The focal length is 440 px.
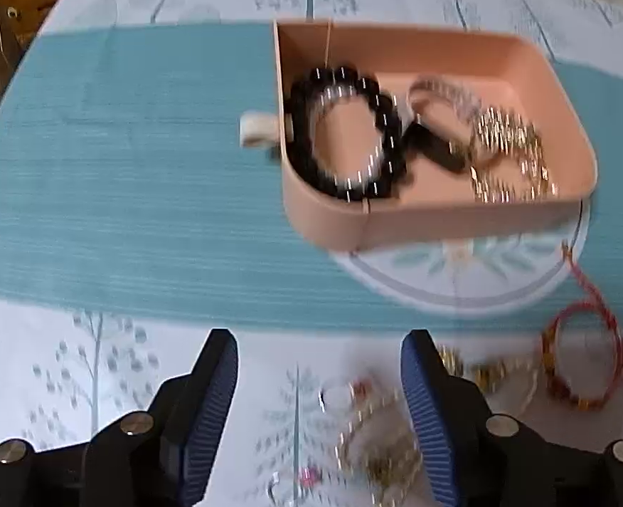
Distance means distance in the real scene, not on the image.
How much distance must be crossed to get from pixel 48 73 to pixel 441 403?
1.150ft

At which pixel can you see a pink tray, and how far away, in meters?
[537,63], 0.246 meters

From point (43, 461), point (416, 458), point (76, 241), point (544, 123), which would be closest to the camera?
point (43, 461)

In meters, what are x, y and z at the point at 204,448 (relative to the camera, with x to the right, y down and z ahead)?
(-0.023, 0.041, 0.084)

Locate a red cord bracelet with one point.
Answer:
(590, 354)

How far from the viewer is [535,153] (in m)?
0.243

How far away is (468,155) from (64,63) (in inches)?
12.05

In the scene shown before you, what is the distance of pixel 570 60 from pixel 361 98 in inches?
8.32

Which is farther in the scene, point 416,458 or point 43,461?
point 416,458

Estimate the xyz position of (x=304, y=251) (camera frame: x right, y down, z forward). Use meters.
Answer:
(-0.004, -0.001, 0.231)

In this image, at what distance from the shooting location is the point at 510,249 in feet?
0.774

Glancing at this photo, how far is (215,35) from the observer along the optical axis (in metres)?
0.296

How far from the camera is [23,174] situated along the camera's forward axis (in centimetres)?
24.5

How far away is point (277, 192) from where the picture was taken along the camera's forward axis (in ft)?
0.802

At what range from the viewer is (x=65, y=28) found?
0.993 ft

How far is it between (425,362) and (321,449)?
111 mm

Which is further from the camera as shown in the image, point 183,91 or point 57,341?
point 183,91

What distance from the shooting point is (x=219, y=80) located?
278 mm

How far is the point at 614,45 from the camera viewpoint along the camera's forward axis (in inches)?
12.96

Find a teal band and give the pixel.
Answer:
[117,191]

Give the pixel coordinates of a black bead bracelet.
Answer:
(348, 134)
